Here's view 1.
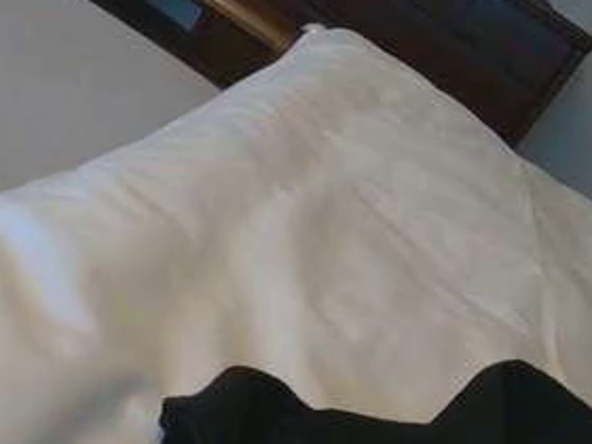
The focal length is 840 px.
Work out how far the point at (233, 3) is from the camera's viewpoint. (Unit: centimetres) 147 cm
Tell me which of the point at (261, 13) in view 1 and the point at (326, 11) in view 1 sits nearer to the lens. the point at (261, 13) in view 1
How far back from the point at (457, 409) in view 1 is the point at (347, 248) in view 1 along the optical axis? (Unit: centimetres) 17 cm
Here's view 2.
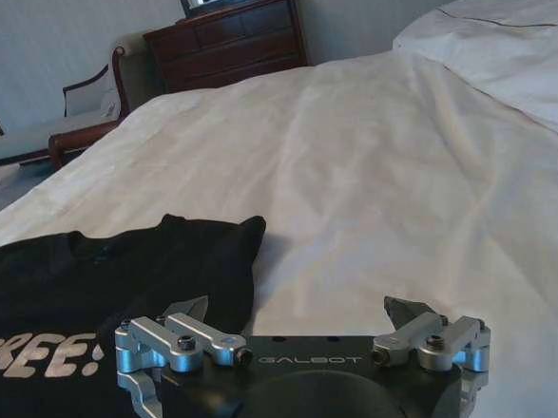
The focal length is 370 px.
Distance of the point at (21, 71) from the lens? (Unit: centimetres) 349 cm
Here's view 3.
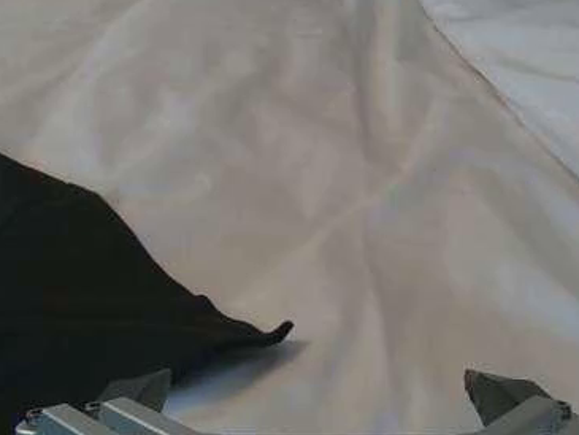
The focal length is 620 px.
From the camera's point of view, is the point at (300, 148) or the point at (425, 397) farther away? the point at (300, 148)
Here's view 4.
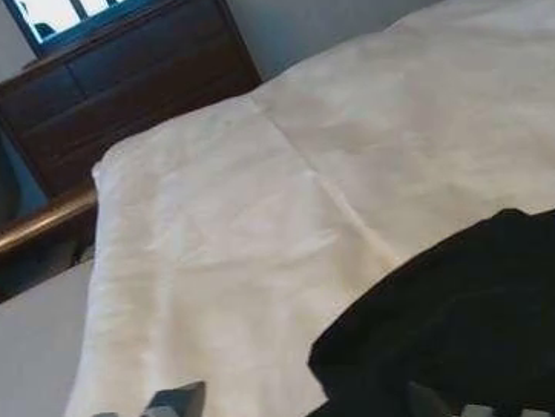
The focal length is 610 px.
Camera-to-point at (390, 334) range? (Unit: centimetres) 35 cm
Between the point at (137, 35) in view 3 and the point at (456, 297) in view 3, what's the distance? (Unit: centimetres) 45 cm
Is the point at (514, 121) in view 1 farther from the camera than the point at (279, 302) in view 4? yes
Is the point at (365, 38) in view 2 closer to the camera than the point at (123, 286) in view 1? no
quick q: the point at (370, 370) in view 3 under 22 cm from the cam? no
